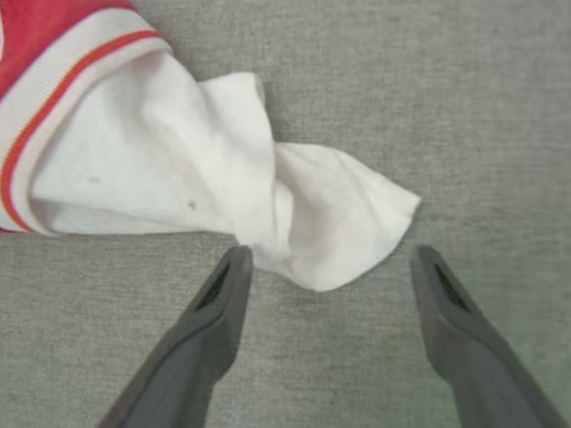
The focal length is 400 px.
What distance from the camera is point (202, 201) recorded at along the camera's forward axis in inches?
5.06

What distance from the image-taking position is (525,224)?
0.385ft

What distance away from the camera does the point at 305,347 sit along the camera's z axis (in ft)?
0.421

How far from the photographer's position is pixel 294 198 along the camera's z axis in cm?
13.2

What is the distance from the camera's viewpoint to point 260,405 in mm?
130

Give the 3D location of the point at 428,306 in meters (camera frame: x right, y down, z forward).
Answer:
(0.032, 0.021, 0.086)

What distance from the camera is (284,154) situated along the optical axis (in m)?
0.135

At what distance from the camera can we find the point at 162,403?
0.221 feet

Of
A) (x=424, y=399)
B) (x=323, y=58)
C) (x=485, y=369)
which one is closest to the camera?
(x=485, y=369)

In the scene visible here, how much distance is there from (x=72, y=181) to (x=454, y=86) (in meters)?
0.124

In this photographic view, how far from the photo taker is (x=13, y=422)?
0.155 meters

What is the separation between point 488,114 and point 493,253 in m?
0.045

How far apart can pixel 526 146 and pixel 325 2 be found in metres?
0.087

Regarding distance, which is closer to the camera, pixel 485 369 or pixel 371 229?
pixel 485 369

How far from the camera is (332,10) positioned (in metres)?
0.145

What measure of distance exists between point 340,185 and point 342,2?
0.068m

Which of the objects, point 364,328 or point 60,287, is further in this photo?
point 60,287

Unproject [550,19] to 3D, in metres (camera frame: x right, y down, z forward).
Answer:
(0.088, -0.065, 0.126)

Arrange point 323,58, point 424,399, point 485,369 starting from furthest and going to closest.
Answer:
point 323,58 > point 424,399 > point 485,369

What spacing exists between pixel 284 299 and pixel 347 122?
0.207 ft

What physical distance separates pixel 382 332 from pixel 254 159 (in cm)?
6.8

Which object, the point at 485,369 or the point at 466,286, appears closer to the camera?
the point at 485,369

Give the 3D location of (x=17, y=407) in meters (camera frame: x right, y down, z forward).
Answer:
(-0.102, 0.074, 0.155)
